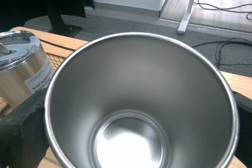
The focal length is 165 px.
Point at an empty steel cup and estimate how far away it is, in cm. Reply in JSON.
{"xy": [141, 106], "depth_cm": 11.3}
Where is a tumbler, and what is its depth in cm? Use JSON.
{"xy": [9, 64], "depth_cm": 19.7}
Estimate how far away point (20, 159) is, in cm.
6.0
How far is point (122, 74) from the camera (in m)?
0.099
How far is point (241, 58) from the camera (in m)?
1.280
